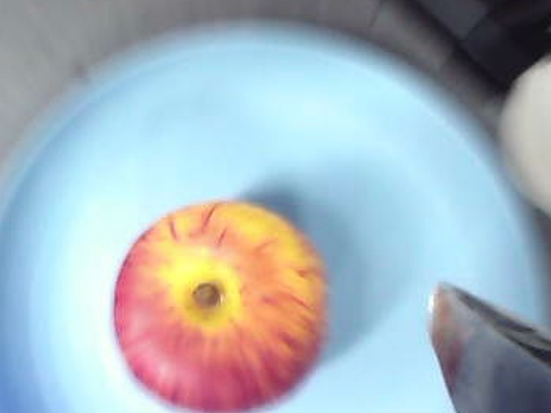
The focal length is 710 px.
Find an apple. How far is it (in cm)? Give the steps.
Pixel: (219, 302)
Opposite edges: (220, 202), (220, 412)
Apparent span = 412 − 202 = 210 px
True span ≈ 6.0 cm
Distance = focal length × true span / apparent span = 710 × 6.0 / 210 = 20.3 cm
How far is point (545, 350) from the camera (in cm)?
8.4
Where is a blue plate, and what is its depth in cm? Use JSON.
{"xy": [297, 119], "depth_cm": 27.2}
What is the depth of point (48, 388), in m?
0.267
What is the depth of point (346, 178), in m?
0.269
